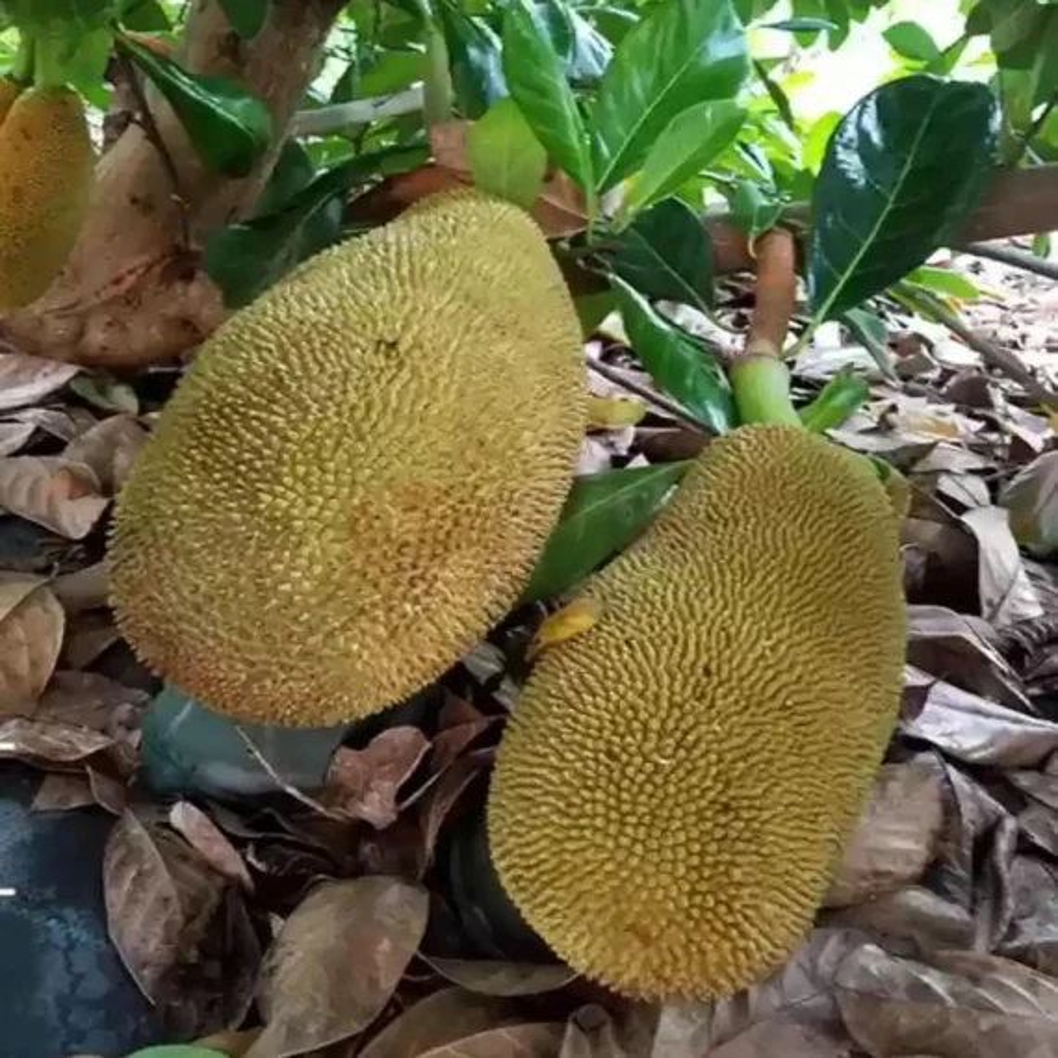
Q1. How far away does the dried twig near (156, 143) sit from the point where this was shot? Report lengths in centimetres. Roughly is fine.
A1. 191

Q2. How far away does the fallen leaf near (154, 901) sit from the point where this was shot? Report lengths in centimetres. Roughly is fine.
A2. 157

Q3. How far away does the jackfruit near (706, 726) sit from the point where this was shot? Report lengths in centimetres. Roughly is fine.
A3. 141

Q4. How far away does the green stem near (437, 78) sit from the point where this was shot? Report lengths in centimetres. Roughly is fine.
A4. 184

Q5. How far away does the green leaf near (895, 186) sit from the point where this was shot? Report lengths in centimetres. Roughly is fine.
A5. 176

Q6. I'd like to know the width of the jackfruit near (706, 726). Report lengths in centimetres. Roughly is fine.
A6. 22

